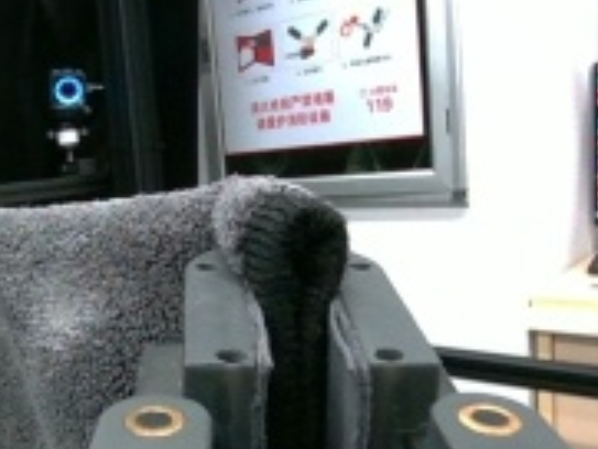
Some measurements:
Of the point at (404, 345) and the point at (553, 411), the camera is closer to the point at (404, 345).
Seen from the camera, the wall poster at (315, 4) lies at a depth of 1.53 m.
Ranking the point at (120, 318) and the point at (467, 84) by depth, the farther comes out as the point at (467, 84).
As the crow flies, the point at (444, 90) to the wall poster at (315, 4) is 0.34 m.
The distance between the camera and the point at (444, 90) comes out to 1.40 m.
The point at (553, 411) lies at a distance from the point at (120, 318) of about 1.43 m.
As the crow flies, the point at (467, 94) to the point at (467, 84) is 0.02 m.
